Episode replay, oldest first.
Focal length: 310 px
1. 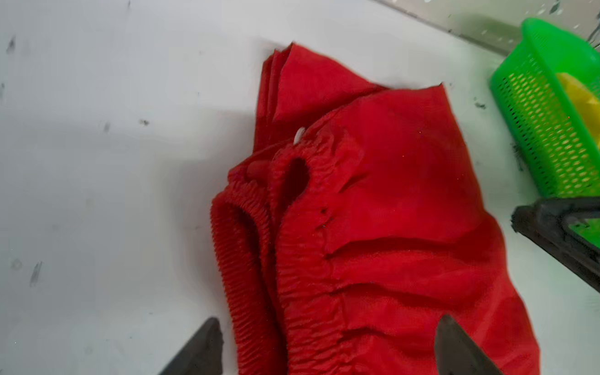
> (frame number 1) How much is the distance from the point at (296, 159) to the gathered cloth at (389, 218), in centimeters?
10.8 cm
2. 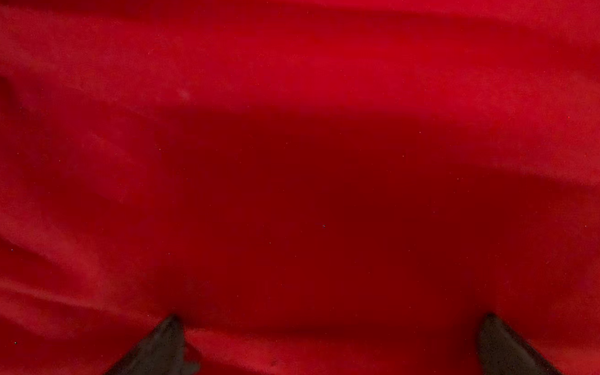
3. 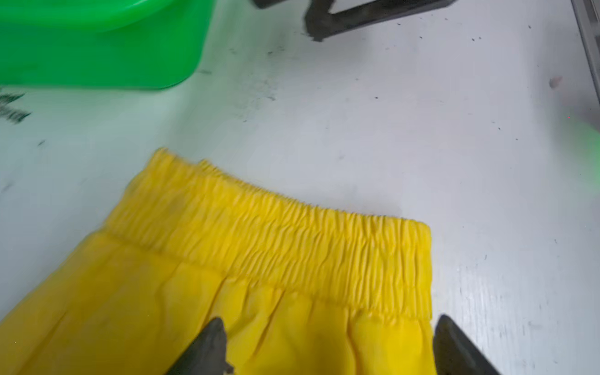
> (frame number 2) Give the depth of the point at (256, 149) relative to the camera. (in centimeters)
8.6 cm
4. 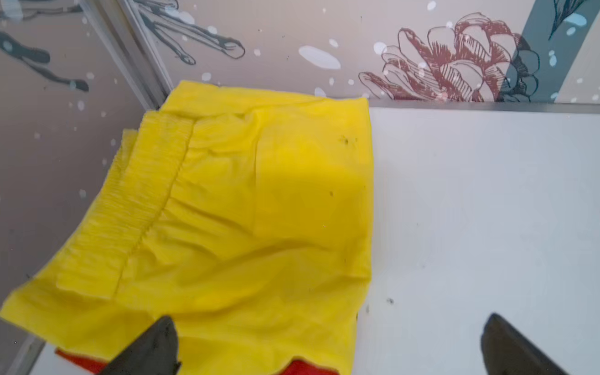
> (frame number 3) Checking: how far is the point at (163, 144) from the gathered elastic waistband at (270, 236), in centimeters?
12.6 cm
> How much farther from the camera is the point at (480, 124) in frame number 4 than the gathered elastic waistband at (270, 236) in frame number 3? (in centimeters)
23.3 cm
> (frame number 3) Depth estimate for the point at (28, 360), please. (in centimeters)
16.9 cm
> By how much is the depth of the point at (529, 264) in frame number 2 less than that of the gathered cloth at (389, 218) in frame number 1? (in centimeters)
17.7 cm
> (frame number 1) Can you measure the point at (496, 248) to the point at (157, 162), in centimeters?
30.1 cm
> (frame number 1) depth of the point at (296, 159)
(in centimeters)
20.3 cm
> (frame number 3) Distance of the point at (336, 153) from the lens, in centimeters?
23.0 cm
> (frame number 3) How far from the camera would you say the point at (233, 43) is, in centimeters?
28.0 cm
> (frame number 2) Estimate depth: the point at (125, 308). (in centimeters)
10.6 cm
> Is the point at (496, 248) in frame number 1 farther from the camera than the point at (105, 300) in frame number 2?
Yes
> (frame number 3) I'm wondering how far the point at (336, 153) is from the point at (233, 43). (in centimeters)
14.4 cm
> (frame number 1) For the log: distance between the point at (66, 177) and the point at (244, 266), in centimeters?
13.0 cm
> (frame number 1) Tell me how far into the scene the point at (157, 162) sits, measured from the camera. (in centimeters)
24.1 cm
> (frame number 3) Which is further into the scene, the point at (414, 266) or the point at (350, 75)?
The point at (350, 75)
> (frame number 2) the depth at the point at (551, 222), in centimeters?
8.2 cm
